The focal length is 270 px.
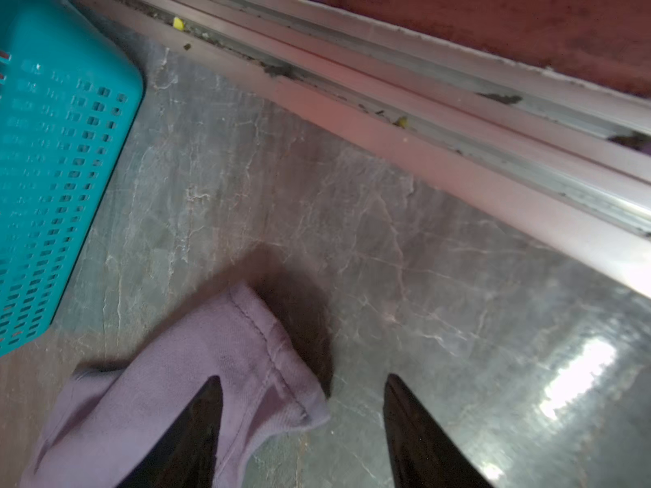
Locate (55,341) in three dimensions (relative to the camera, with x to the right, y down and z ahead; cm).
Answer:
(-28.9, 9.8, 26.8)

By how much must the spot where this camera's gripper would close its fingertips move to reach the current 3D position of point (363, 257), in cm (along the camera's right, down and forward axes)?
(2.9, -4.2, 5.4)

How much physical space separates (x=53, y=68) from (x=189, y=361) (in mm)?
182

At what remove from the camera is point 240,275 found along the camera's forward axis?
17.8 cm

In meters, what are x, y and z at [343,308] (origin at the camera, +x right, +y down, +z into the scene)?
(0.009, 0.033, 0.154)

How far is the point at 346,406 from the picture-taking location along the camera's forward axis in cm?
15.5

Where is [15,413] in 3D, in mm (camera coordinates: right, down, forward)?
(-391, 200, 312)

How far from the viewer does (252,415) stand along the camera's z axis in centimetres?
14.1

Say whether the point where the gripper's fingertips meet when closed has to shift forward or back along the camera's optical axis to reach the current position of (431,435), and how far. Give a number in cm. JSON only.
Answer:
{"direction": "back", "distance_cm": 2.3}

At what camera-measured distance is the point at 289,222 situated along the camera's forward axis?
0.163 meters

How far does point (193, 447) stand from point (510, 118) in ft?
0.624

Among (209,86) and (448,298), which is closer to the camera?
(448,298)

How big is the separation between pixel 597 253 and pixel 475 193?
0.158ft

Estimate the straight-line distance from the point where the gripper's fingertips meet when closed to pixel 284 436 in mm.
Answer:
100

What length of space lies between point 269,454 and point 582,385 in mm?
166

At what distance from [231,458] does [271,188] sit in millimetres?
149

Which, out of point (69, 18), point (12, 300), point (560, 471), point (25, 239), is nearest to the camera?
point (560, 471)

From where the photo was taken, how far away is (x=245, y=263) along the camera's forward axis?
0.176 m

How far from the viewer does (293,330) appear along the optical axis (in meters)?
0.166

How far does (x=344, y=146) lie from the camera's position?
149 millimetres

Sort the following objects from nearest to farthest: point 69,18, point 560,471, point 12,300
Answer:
1. point 560,471
2. point 69,18
3. point 12,300

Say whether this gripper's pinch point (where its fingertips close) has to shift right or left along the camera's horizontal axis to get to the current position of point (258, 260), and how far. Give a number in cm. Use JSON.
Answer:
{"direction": "left", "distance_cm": 3.3}

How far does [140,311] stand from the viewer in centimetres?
21.6

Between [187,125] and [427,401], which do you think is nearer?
[427,401]

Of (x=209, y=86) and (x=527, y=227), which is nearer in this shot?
(x=527, y=227)

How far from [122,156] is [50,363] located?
0.785 feet

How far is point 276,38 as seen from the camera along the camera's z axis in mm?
192
